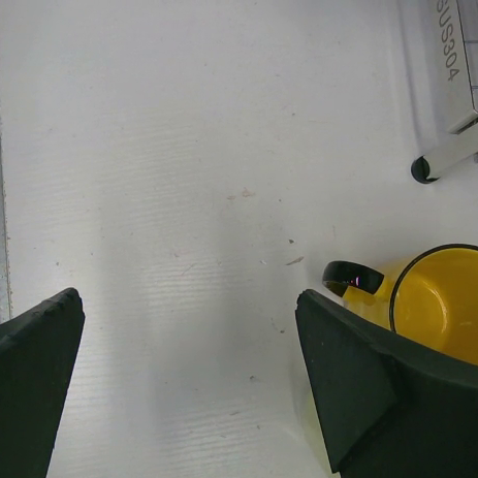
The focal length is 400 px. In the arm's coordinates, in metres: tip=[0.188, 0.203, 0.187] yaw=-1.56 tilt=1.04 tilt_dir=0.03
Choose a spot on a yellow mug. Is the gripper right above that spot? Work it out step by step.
Yellow mug: at (452, 298)
Spot straight below the gripper: (195, 307)
Gap right in the picture ≈ 0.193 m
Gap up in the picture ≈ 0.008 m
Picture right, in the arm's axes = (cos(yaw), sin(yaw)) = (cos(-1.56), sin(-1.56)) = (0.011, -1.000)
Picture up, in the arm's axes = (-sin(yaw), cos(yaw)) = (1.000, 0.011)
Move = gap right × picture right + gap up × picture up = 0.193 × (0.011, -1.000) + 0.008 × (1.000, 0.011) = (0.010, -0.193) m
New position = tip + move = (0.188, 0.203) + (0.010, -0.193) = (0.198, 0.010) m
Distance to move = √(0.010² + (-0.193)²) = 0.193 m
Lined up (within 0.02 m)? 0.193 ≥ 0.02, so no
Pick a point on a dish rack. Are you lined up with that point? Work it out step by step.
Dish rack: at (477, 40)
Spot straight below the gripper: (195, 307)
Gap right in the picture ≈ 0.202 m
Gap up in the picture ≈ 0.191 m
Picture right, in the arm's axes = (cos(yaw), sin(yaw)) = (cos(-1.56), sin(-1.56)) = (0.011, -1.000)
Picture up, in the arm's axes = (-sin(yaw), cos(yaw)) = (1.000, 0.011)
Move = gap right × picture right + gap up × picture up = 0.202 × (0.011, -1.000) + 0.191 × (1.000, 0.011) = (0.193, -0.200) m
New position = tip + move = (0.188, 0.203) + (0.193, -0.200) = (0.381, 0.003) m
Distance to move = √(0.193² + (-0.200)²) = 0.278 m
Lined up (within 0.02 m)? 0.278 ≥ 0.02, so no
